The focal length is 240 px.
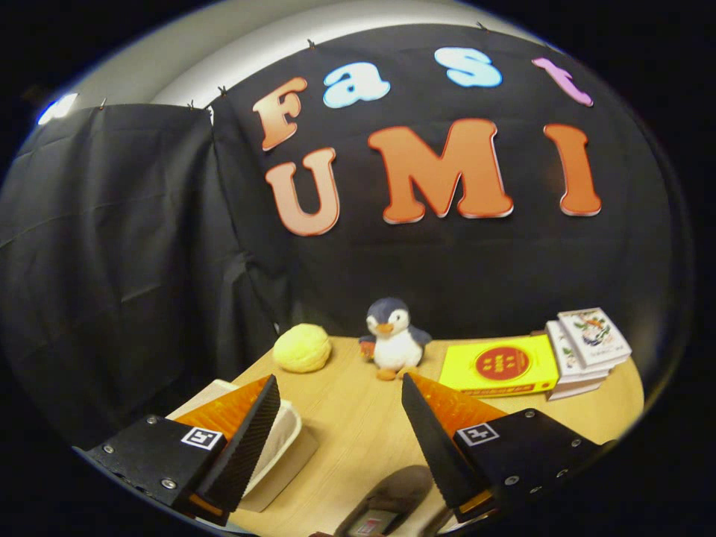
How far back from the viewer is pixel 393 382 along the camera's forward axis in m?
0.524

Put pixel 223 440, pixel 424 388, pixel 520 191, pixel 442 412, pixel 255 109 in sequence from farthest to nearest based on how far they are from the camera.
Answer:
pixel 255 109, pixel 520 191, pixel 424 388, pixel 442 412, pixel 223 440

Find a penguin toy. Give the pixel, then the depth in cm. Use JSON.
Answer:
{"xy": [394, 339], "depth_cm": 56.9}

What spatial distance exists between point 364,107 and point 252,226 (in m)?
0.735

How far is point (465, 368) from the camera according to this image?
45.9 centimetres

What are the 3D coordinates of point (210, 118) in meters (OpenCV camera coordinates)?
(-0.765, -0.948, 0.889)

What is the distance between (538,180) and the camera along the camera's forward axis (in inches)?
19.91

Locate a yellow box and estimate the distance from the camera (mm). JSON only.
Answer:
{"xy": [500, 366], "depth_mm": 420}

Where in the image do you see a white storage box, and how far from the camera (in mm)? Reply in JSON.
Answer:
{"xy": [282, 444], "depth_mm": 248}

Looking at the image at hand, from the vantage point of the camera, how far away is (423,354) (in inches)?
23.28

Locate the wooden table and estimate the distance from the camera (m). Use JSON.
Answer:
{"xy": [356, 425], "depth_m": 0.404}

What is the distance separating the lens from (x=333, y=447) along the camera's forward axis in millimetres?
346

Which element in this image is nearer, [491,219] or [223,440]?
[223,440]

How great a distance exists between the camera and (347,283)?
35.55 inches

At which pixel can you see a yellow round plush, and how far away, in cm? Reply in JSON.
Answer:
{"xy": [302, 348], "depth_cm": 60.9}

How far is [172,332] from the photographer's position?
0.734m

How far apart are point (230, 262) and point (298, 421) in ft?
3.052

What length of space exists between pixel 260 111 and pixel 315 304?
1.023 m

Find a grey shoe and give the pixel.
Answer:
(390, 496)

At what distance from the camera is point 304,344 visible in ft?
2.013

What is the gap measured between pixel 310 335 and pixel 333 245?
0.390m

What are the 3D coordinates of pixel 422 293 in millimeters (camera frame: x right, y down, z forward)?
(211, 92, 777)
